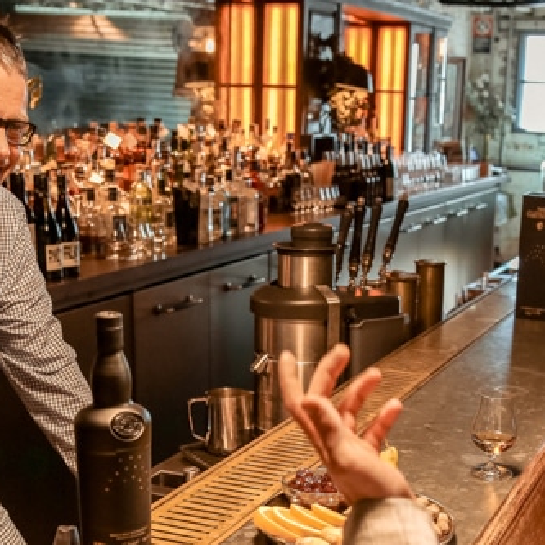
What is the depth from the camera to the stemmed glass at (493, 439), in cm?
209.4
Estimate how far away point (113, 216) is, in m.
4.492
